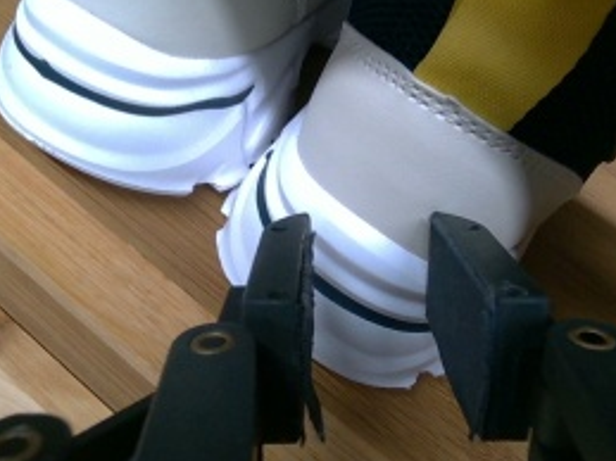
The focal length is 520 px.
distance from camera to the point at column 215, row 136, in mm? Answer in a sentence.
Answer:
Along the camera's viewing axis, the point at column 215, row 136 is 139 mm out.
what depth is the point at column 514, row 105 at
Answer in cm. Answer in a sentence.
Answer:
Along the camera's viewing axis, the point at column 514, row 105 is 8 cm out.
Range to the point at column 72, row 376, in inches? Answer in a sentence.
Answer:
The camera sees the point at column 72, row 376 at a depth of 11 in.
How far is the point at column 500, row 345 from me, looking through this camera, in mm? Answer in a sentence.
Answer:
In camera coordinates, the point at column 500, row 345 has a depth of 71 mm.
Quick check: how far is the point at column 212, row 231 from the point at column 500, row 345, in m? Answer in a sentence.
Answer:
Measured point to point, the point at column 212, row 231 and the point at column 500, row 345 are 0.09 m apart.
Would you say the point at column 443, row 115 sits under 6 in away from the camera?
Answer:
yep
